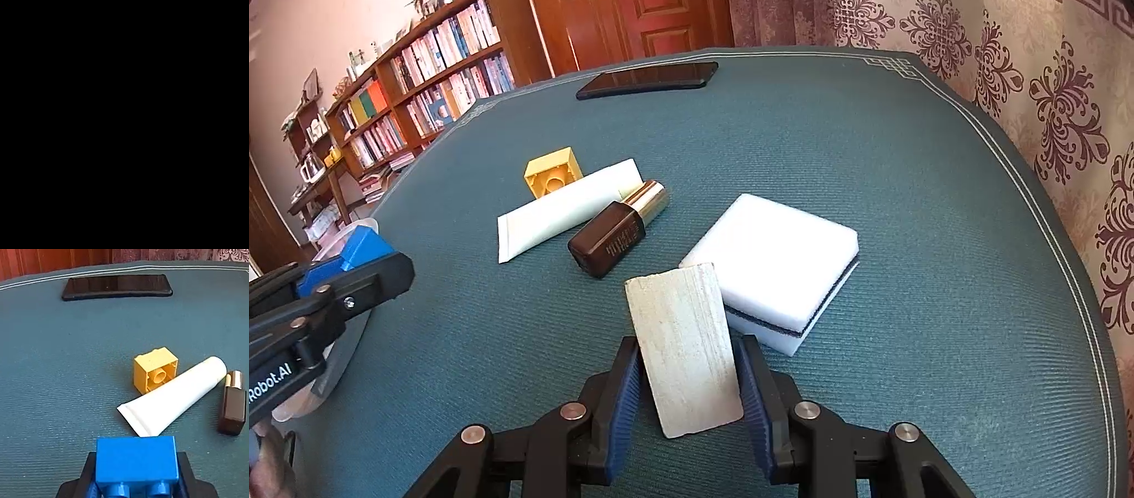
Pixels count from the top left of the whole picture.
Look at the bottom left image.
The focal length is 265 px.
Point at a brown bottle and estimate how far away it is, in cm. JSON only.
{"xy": [233, 406], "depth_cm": 19.6}
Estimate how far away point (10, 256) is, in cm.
101.9
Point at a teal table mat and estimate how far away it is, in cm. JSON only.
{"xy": [11, 378], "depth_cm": 24.8}
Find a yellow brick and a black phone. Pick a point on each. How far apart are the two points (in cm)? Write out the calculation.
Yellow brick: pixel (155, 371), depth: about 21.8 cm
Black phone: pixel (117, 287), depth: about 37.5 cm
Gap in the image plane: about 14.7 cm
Depth gap = 37.5 - 21.8 = 15.7 cm
Distance = sqrt(gap in the image plane^2 + depth gap^2) = sqrt(14.7^2 + 15.7^2) = 21.5 cm
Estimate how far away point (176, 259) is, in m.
0.70
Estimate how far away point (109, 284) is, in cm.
38.2
